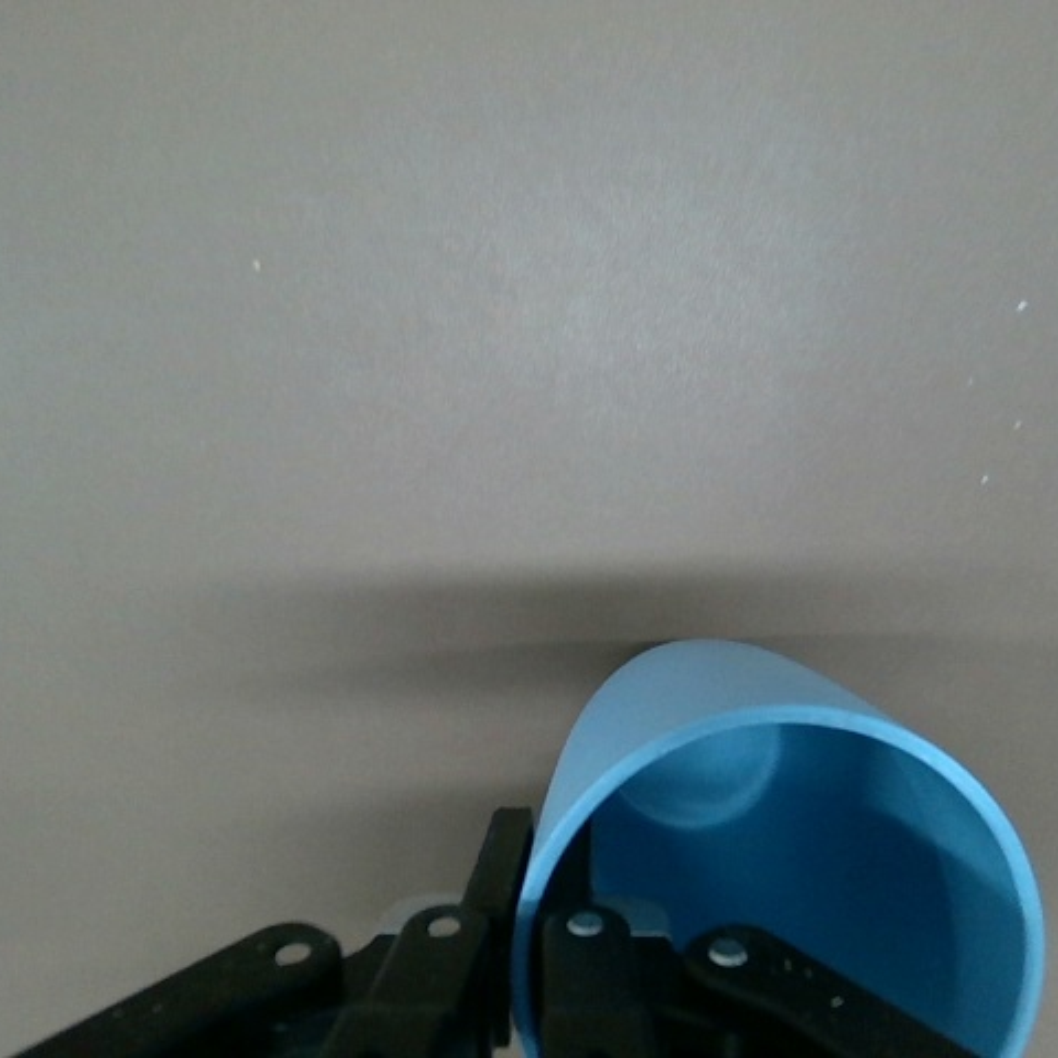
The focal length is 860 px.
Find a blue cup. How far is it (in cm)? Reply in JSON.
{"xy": [748, 794], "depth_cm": 21.5}
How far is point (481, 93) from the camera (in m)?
0.199
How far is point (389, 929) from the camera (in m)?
0.131
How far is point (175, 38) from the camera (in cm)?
19.8
